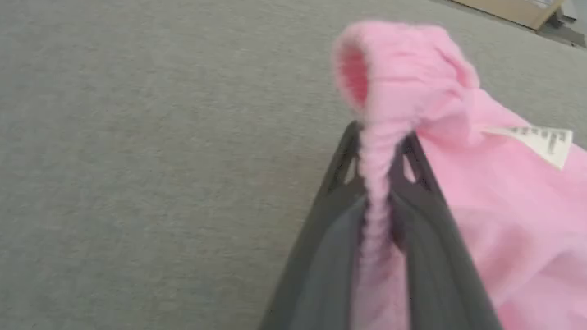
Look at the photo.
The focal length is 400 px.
1. the depth at point (209, 281)? No need to be exact.
Roughly 20 cm from the viewpoint.
2. When you look at this picture and think about how far things are from the camera, which would you say is nearer, point (204, 268) or point (479, 29)?
Point (204, 268) is closest.
3. Pick the farther one: point (71, 323) or point (240, 185).
Point (240, 185) lies farther out.
